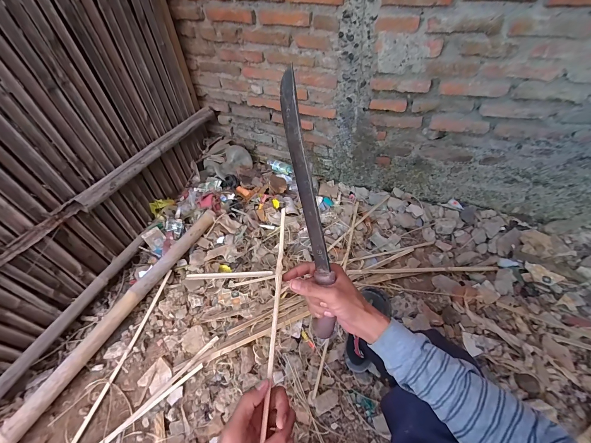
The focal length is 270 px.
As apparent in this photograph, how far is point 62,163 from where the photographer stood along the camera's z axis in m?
0.899

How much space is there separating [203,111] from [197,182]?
37.5cm

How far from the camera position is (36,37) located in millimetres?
768

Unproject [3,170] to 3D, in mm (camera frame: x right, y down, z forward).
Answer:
(-830, -145, 767)

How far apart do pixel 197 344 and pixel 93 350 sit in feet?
1.126

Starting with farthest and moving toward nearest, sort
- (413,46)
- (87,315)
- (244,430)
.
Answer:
(87,315) > (413,46) > (244,430)

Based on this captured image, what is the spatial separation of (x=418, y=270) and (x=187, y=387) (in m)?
0.959

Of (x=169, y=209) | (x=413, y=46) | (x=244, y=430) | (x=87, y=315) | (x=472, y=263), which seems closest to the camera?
(x=244, y=430)

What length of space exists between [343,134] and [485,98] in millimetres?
560

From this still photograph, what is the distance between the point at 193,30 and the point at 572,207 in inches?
75.25

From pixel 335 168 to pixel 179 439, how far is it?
1234mm

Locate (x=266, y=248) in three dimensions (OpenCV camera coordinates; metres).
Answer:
(-0.125, 0.119, 1.168)

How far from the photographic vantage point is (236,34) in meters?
1.163

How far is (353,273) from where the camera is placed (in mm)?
1095

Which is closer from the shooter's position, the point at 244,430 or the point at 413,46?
the point at 244,430

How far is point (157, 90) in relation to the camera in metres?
1.170

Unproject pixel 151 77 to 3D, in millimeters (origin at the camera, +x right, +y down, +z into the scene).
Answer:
(-604, -607, 1131)

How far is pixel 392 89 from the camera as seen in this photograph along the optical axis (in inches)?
42.03

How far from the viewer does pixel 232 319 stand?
1001 mm

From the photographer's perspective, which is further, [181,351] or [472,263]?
[472,263]

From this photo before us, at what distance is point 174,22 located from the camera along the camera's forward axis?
123.3cm

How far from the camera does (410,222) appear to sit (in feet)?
4.254
